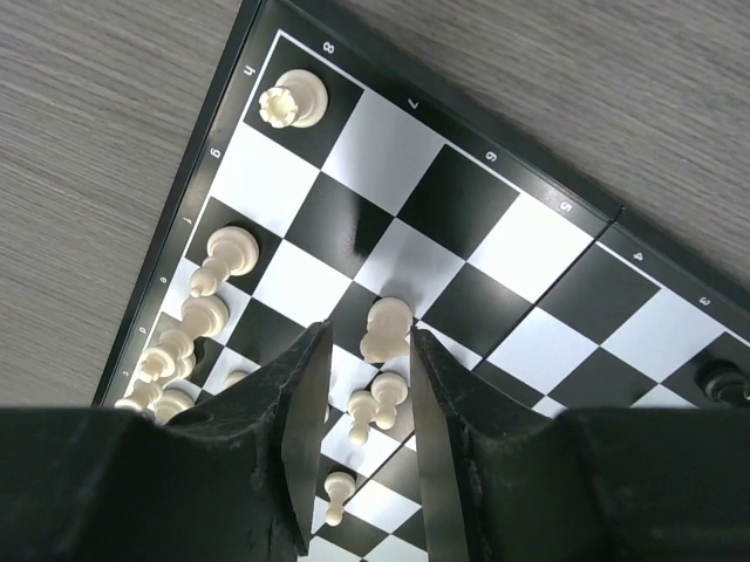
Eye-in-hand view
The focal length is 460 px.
With the board at pixel column 533, row 252 and the white pawn compared, the object at the greater distance from the fingertips is the board.
To place the white rook at the board at pixel column 533, row 252, the robot would have to move it horizontally to the right in the image.
Considering only the image's vertical axis, the way the white rook lies from the white pawn is up.
